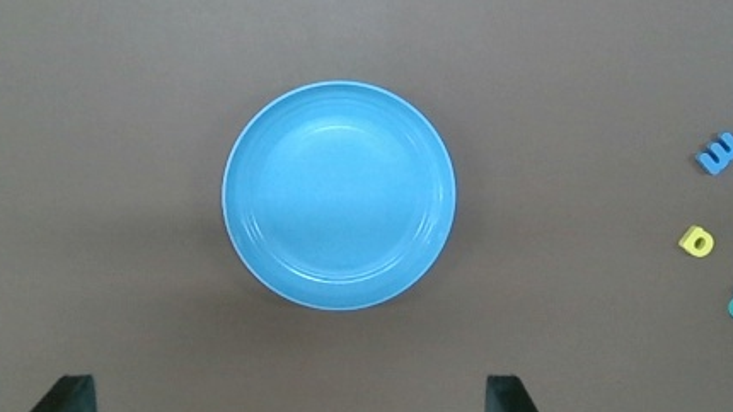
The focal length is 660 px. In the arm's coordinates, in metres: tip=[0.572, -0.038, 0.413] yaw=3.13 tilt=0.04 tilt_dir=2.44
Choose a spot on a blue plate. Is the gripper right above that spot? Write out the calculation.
Blue plate: at (338, 179)
Where the gripper would land: (308, 157)
Offset right in the image ≈ 0.026 m
Offset up in the image ≈ -0.021 m
Image right, in the arm's axes = (cos(yaw), sin(yaw)) = (cos(3.13), sin(3.13)) = (-1.000, 0.012)
Image up, in the arm's axes = (-sin(yaw), cos(yaw)) = (-0.012, -1.000)
Move = offset right × image right + offset up × image up = 0.026 × (-1.000, 0.012) + (-0.021) × (-0.012, -1.000) = (-0.026, 0.021) m
New position = tip + move = (0.572, -0.038) + (-0.026, 0.021) = (0.546, -0.017) m
Distance to move = √((-0.026)² + 0.021²) = 0.033 m
Lined up (within 0.02 m)? 0.033 ≥ 0.02, so no
